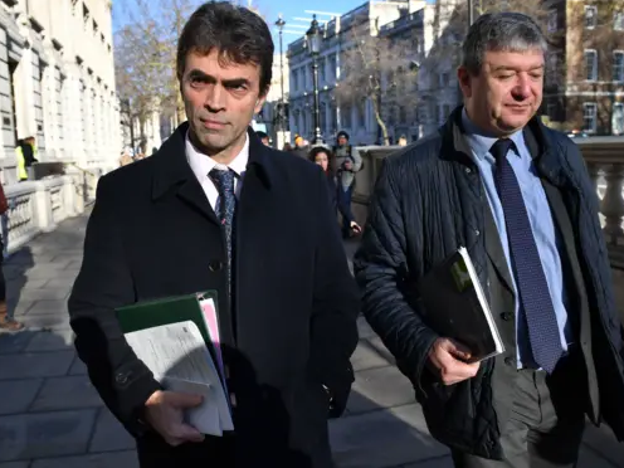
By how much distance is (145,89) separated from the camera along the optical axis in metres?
39.9

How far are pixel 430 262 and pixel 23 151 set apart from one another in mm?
14803

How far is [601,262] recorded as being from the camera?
1996mm

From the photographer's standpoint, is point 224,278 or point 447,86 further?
point 447,86

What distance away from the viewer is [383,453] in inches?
139

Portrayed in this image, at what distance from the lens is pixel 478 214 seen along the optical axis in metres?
1.95

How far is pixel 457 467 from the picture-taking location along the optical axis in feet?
7.03

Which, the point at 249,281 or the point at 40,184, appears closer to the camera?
the point at 249,281

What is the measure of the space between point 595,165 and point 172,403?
4.56 m

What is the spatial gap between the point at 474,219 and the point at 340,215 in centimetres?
1042

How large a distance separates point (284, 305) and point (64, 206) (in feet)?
53.7

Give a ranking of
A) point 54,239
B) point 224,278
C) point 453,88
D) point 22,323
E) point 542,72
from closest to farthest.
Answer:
point 224,278 → point 542,72 → point 22,323 → point 54,239 → point 453,88

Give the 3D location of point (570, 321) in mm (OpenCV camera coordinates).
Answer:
(847, 286, 2017)

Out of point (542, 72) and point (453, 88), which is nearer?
point (542, 72)

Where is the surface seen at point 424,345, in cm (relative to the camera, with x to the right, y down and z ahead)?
(34, 34, 188)

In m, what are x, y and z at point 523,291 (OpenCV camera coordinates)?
(0.67, 0.18, 1.94)

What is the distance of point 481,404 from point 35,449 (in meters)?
2.92

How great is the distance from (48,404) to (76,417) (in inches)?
14.1

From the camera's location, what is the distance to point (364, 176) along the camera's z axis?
39.9ft

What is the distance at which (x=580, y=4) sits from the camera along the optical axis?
48360 mm

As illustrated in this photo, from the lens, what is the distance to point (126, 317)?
1447mm

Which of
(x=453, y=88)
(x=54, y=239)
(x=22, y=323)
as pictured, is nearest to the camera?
(x=22, y=323)

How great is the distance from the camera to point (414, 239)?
204 centimetres
